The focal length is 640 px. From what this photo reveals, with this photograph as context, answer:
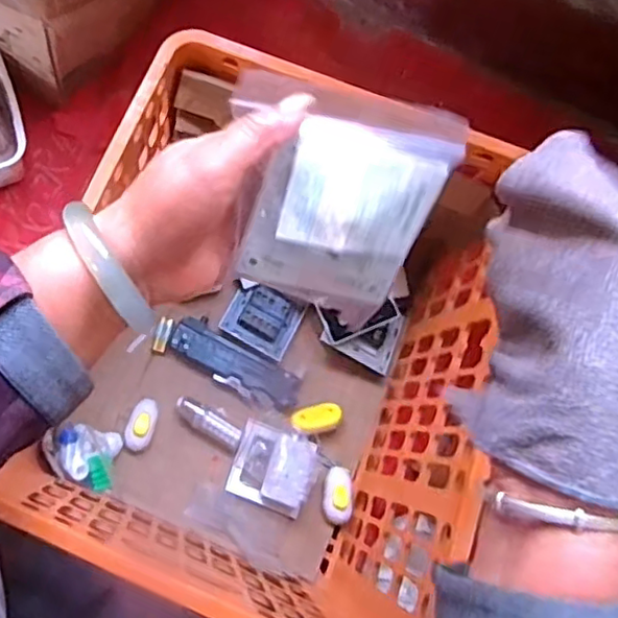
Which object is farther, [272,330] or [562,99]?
[562,99]

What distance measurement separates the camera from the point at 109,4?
0.698 m

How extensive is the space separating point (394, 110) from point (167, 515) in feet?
1.898

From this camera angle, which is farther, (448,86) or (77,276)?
(448,86)

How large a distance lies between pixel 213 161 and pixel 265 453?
56.0cm

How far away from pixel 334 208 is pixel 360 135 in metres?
0.038

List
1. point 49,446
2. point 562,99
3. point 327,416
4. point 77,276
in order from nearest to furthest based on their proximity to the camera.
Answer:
point 77,276 → point 49,446 → point 327,416 → point 562,99

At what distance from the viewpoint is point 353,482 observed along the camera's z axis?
0.815 m

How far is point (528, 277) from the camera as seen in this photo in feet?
1.179

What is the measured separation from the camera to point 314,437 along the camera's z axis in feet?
2.640

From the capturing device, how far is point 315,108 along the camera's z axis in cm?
30.3

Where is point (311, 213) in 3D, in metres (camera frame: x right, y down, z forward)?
(-0.001, -0.049, 0.321)

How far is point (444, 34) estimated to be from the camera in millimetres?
986

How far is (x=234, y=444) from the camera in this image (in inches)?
30.98

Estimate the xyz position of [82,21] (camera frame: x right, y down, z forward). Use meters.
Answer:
(-0.270, -0.344, 0.696)

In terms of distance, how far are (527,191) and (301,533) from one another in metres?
0.556

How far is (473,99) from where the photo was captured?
3.419ft

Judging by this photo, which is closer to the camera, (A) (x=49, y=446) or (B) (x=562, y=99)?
(A) (x=49, y=446)

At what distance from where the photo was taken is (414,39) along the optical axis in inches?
39.18

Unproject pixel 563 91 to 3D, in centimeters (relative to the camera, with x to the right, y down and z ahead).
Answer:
(36.1, -32.6, 99.3)

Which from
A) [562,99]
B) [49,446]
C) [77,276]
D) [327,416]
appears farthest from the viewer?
[562,99]

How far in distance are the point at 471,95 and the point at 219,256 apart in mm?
834

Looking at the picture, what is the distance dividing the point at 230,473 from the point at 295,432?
0.092 metres
